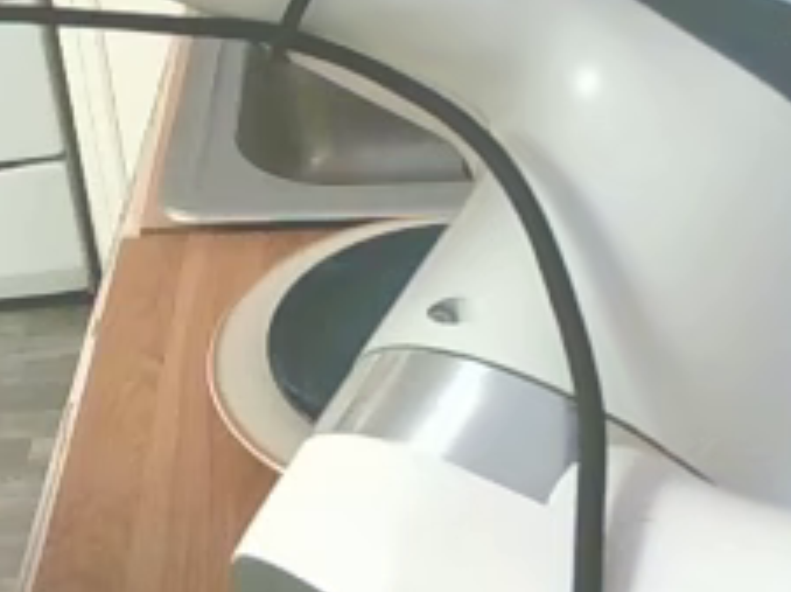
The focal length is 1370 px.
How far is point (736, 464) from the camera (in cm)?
21.8
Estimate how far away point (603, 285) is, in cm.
23.2
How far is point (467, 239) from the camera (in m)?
0.260
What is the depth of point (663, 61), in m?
0.255
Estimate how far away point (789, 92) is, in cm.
24.7
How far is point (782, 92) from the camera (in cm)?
24.7
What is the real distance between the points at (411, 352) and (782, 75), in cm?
8.5
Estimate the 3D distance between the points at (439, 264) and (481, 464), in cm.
5.4
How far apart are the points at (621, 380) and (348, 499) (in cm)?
4.8
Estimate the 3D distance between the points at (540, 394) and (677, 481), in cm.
2.6
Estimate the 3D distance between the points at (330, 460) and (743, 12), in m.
0.115
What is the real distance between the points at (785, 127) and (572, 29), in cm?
4.3
